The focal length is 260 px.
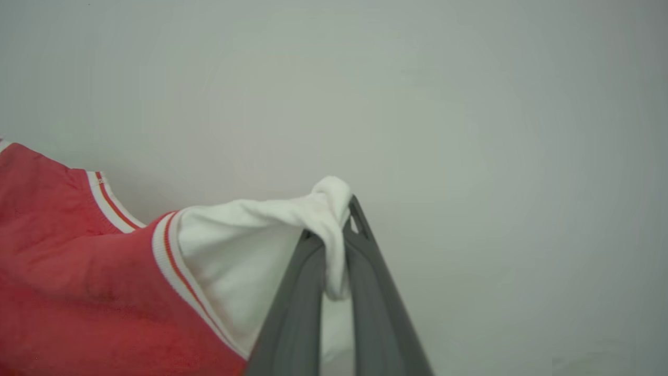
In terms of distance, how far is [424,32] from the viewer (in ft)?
0.734

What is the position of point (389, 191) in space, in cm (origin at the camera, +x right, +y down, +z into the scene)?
(6.0, 0.3, 28.1)

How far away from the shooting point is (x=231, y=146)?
281mm

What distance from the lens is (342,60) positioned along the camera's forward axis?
24.3 centimetres

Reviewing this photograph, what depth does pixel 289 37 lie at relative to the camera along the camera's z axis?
24.1 cm

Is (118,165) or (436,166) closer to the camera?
(436,166)

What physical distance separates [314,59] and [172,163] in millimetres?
199

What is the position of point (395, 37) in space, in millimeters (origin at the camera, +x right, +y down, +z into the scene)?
(55, -136, 228)

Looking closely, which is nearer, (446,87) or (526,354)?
(446,87)

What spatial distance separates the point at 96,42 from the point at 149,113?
0.088 meters

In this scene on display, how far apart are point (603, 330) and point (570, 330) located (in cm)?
4.7

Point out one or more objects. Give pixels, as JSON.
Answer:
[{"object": "garment", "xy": [77, 293]}]

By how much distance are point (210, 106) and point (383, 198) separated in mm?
211

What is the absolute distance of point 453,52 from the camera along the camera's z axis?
228 millimetres

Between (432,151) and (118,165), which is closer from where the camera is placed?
(432,151)

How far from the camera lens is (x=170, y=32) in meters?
0.249

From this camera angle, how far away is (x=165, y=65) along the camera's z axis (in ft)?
0.855

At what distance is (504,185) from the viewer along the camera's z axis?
10.54 inches
